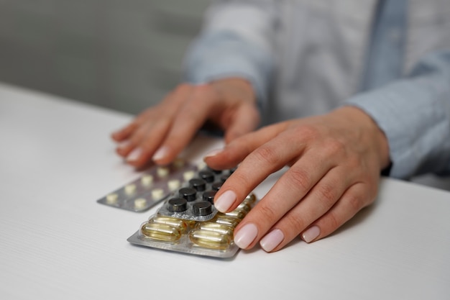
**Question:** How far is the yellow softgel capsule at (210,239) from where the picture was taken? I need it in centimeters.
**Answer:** 40.9 centimeters

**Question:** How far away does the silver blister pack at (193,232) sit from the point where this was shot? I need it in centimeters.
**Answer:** 41.3 centimeters

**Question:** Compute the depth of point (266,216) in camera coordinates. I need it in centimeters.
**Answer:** 42.2 centimeters

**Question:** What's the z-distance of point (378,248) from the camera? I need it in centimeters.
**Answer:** 42.7 centimeters

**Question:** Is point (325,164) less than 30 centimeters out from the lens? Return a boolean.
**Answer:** false

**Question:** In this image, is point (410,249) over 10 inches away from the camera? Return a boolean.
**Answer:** true

